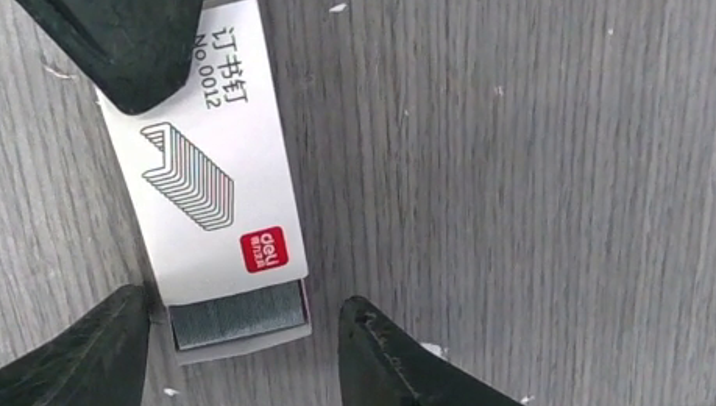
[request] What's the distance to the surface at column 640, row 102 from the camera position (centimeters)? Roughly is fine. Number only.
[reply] 15
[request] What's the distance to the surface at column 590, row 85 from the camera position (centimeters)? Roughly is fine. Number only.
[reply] 15
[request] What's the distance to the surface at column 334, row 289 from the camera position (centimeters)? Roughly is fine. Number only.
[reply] 15
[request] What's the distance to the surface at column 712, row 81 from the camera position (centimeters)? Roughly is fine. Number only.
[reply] 15
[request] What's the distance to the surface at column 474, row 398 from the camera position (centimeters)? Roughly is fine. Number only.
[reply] 9
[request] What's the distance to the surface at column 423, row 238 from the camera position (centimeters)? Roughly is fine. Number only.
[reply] 15
